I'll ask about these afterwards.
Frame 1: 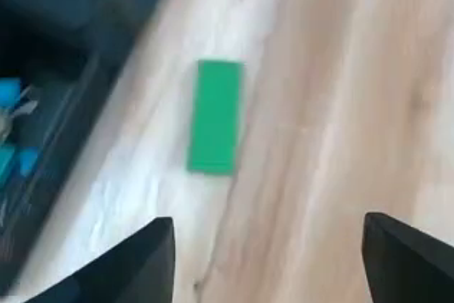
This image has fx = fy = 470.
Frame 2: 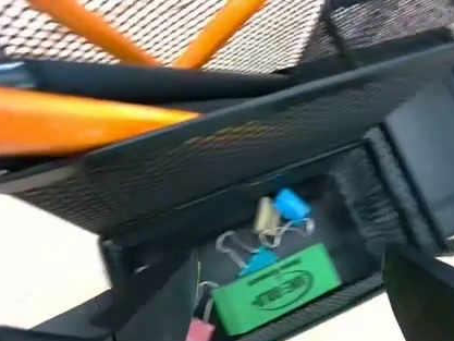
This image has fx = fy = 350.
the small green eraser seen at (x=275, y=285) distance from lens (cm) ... 14.1
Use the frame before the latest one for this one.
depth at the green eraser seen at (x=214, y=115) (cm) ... 19.5
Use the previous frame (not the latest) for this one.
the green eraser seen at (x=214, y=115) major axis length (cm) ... 4.9
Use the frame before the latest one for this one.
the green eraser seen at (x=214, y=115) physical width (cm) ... 2.0
